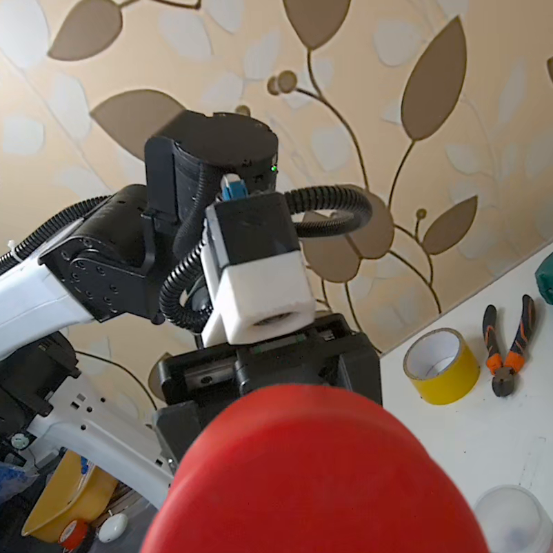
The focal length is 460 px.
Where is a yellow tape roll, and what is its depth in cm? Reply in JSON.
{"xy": [438, 358], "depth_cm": 65.2}
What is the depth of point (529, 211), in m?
0.75
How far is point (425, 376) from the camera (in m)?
0.66
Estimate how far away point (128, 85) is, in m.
0.65
